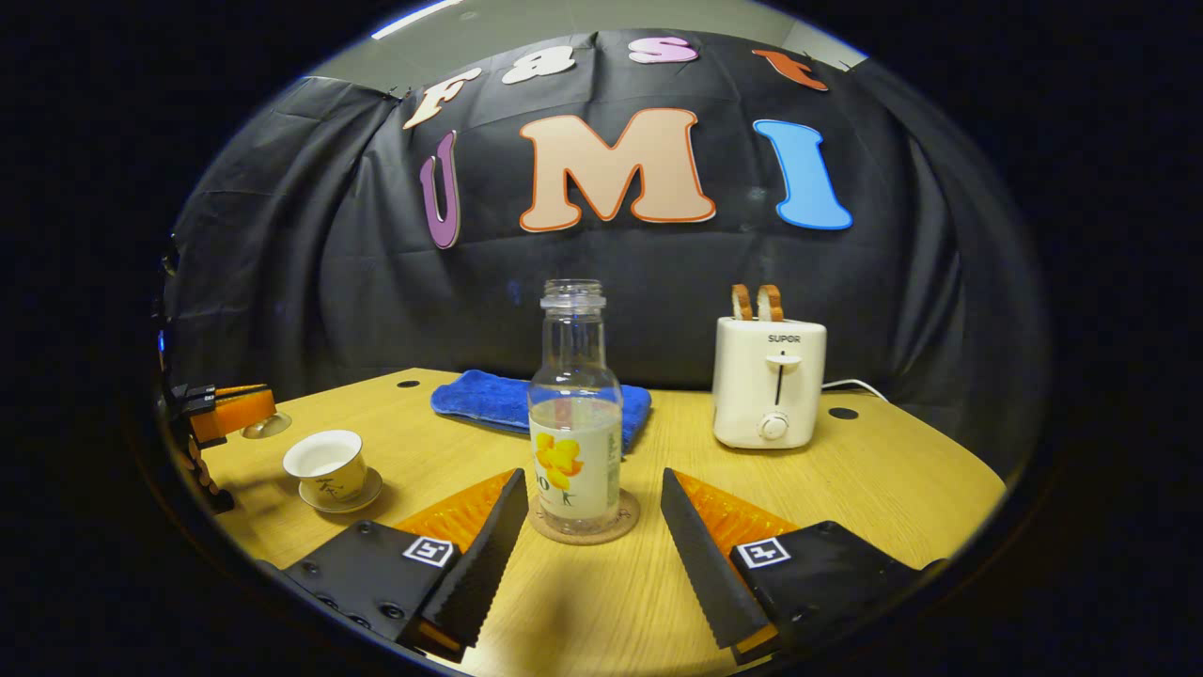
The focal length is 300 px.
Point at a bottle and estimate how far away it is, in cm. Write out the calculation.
Location: (574, 391)
Edges: (528, 407), (621, 407)
Apparent size = 621 - 528 = 93 px
True size ≈ 5.4 cm
Depth = focal length × true size / apparent size = 300 × 5.4 / 93 = 17.4 cm
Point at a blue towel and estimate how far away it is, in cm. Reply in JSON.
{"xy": [482, 398], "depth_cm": 40.0}
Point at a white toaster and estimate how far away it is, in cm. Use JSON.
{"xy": [771, 354], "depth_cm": 27.1}
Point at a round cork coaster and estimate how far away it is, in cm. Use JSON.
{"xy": [628, 506], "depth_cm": 21.4}
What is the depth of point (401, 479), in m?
0.229
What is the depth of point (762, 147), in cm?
38.5
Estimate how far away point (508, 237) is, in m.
0.573
